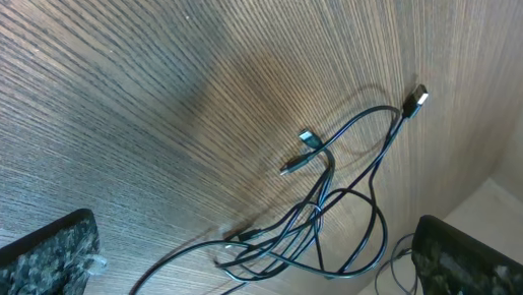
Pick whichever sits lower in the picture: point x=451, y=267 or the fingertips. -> Point x=451, y=267.
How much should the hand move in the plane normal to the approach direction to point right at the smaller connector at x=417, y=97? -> 0.141 m to the right, 0.044 m down.
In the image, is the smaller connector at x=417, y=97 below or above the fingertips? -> Above.
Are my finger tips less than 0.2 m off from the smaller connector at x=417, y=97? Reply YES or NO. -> NO.
